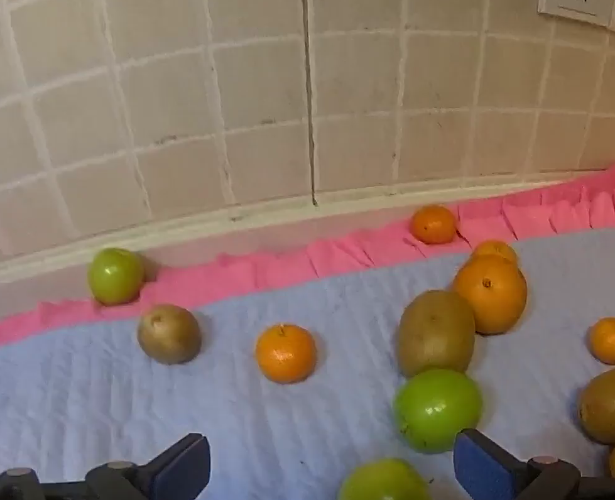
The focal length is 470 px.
> Less than 6 inches from the camera: is that where the surface at (128, 326) is? (yes/no)
No.
> How far away does the surface at (170, 332) sit from the point where this was shot? I need it in inches. Digits only.
12.4
> Distance between the surface at (128, 326) and the surface at (170, 332) please
I need it in inches. Digits only.
2.4
> does the camera sit more than 6 inches from the surface at (527, 345)
(yes/no)
Yes.
> Estimate the true distance between the surface at (37, 389) and the surface at (608, 98). I need it in inches. Digits only.
23.7
